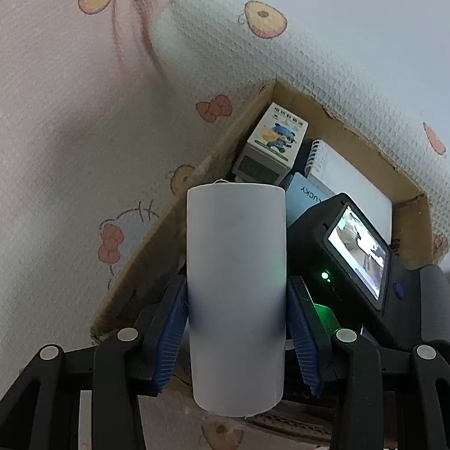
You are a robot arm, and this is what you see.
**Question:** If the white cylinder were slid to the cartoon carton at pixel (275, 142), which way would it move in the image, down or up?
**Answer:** up

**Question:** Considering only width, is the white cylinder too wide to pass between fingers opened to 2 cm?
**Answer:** yes

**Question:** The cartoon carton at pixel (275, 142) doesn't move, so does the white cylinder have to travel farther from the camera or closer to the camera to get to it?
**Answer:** farther

